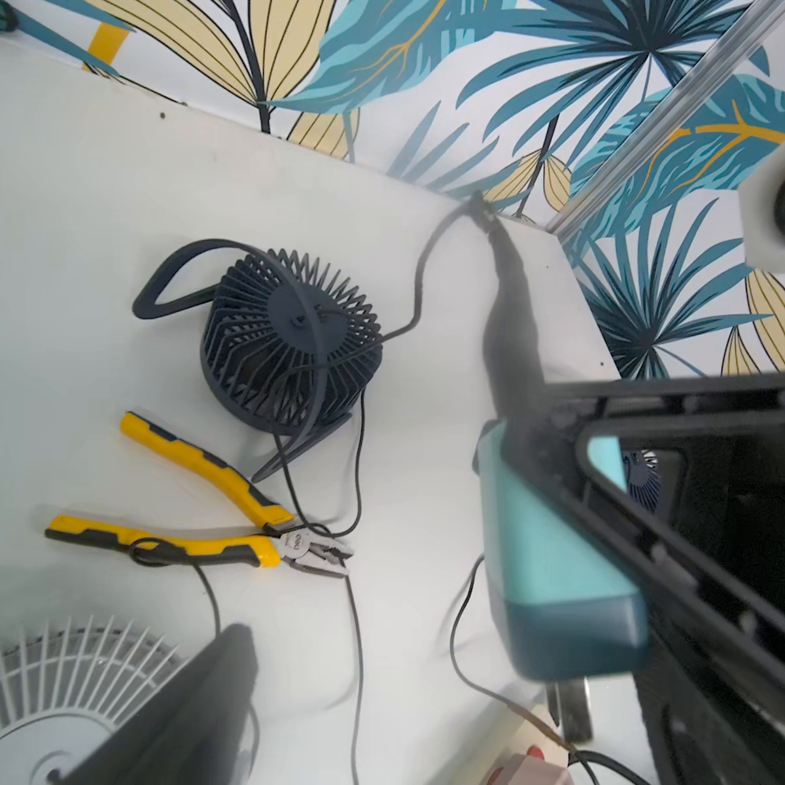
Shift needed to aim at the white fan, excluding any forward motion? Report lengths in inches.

6.4 inches left, 3.6 inches down.

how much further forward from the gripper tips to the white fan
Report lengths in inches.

Approximately 1.5 inches.

